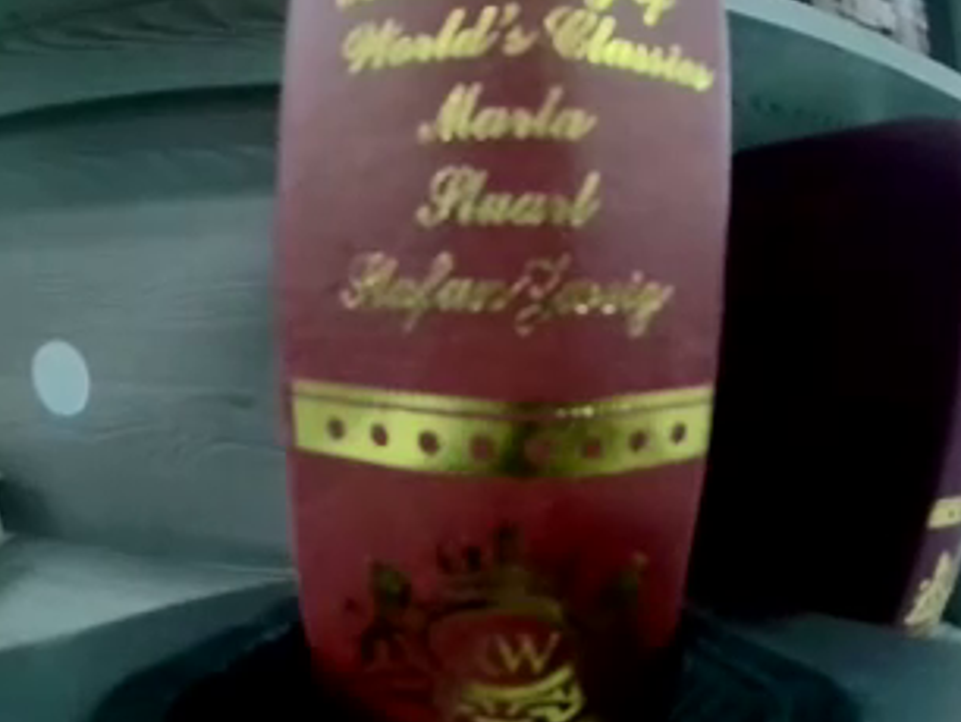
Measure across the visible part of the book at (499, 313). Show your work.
Actual size ≈ 5.4 cm
Edges: (281, 307), (715, 320)
Size in pixels = sqrt((715 - 281)^2 + (320 - 307)^2) = 434 px
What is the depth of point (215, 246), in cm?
24.2
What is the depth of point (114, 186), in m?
0.228
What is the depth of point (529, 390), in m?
0.050
